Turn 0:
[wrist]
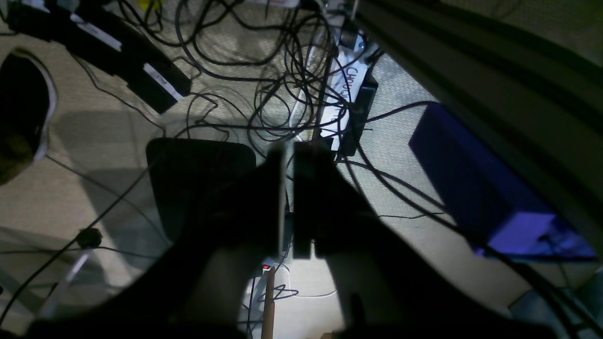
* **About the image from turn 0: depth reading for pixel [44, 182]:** 68.6 centimetres
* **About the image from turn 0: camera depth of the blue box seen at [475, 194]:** 14.2 centimetres
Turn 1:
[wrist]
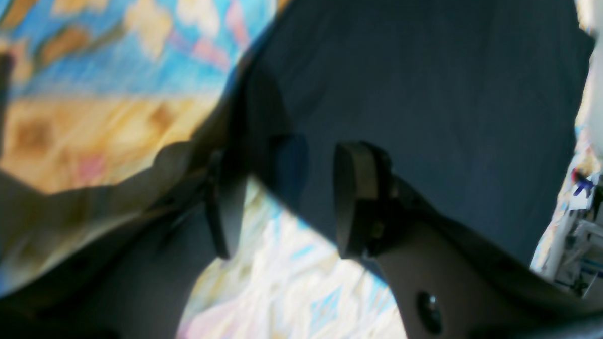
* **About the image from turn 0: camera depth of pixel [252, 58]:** 53.3 centimetres
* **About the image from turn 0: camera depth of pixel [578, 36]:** 54.9 centimetres
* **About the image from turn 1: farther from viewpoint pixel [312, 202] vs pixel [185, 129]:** pixel [312, 202]
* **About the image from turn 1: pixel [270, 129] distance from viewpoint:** 10.8 centimetres
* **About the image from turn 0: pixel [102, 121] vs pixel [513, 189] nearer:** pixel [513, 189]
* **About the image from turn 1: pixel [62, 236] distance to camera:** 8.1 centimetres
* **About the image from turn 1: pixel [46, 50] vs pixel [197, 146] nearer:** pixel [46, 50]
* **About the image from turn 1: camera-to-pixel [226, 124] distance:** 10.4 centimetres
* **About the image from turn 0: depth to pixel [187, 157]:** 63.8 centimetres
